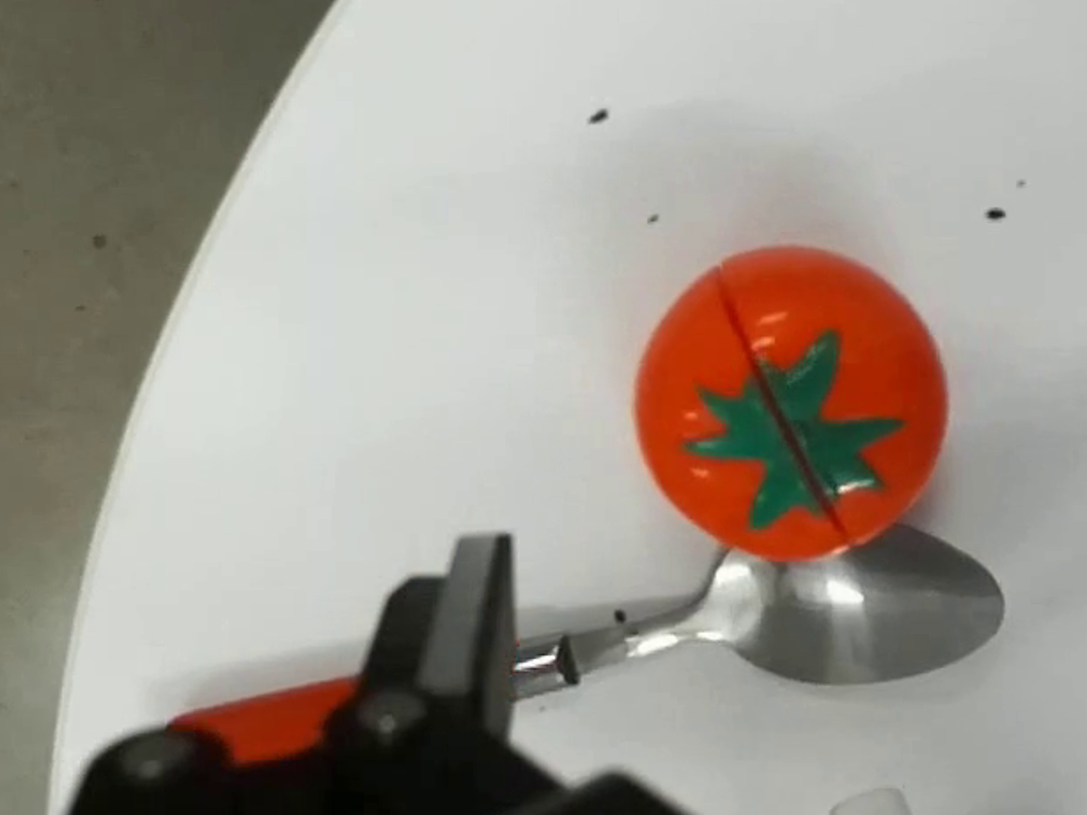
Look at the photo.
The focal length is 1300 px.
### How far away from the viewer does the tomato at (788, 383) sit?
about 22.4 centimeters

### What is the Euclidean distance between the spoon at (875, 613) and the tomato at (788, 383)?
about 6.4 centimeters

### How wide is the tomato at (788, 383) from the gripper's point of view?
about 5.6 centimeters

